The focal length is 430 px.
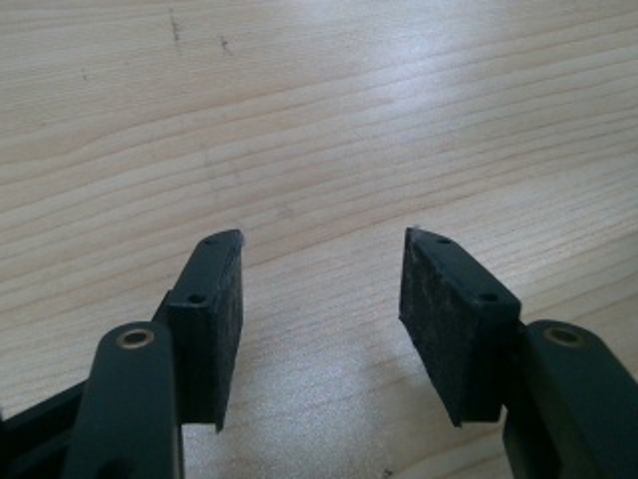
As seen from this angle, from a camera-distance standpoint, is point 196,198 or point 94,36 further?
point 94,36

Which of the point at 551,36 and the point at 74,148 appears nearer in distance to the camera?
the point at 74,148

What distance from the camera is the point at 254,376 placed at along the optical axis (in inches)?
4.58

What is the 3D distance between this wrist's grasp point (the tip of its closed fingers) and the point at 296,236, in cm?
3.0

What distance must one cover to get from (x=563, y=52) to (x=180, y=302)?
21.2 centimetres

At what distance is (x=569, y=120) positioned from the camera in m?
0.18

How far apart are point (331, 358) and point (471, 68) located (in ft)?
0.48

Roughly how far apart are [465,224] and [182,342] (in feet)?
0.35

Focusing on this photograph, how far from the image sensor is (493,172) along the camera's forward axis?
16.3 cm

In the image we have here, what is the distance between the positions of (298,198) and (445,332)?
81 millimetres

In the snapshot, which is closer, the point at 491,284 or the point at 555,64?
the point at 491,284

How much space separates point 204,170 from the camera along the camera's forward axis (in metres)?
0.16

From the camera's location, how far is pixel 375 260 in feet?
0.46

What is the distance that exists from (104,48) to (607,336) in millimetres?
225

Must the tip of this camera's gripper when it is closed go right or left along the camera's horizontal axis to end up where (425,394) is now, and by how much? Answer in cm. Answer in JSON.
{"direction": "right", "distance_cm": 2.9}

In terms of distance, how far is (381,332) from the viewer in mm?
126

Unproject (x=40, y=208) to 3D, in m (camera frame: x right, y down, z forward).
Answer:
(-0.097, -0.011, 0.142)

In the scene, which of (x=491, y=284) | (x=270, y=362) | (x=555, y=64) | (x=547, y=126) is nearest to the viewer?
(x=491, y=284)

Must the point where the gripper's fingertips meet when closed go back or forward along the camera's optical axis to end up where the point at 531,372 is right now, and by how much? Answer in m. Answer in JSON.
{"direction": "back", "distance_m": 0.046}

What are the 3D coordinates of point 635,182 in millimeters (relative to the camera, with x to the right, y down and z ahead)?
(112, -20, 163)

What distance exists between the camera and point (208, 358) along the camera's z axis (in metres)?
0.07

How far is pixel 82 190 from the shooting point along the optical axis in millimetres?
147

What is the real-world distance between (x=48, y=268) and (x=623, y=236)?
0.18 meters

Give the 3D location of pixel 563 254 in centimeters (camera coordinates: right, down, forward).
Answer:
(7.7, 0.5, 14.4)

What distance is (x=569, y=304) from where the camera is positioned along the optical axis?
0.14 m

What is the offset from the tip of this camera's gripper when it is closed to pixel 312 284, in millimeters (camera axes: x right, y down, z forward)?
(-2, 6, 19)

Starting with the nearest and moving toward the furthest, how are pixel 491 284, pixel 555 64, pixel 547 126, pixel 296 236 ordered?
pixel 491 284 → pixel 296 236 → pixel 547 126 → pixel 555 64
